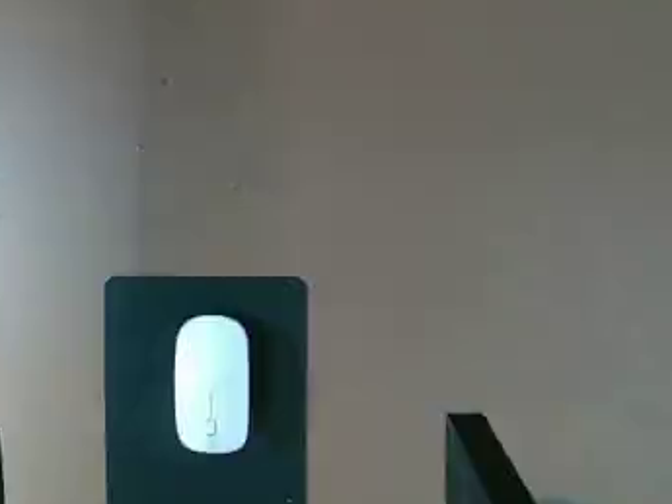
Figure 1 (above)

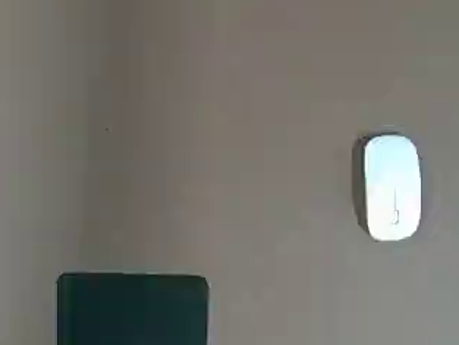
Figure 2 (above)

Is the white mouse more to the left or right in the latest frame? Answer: right
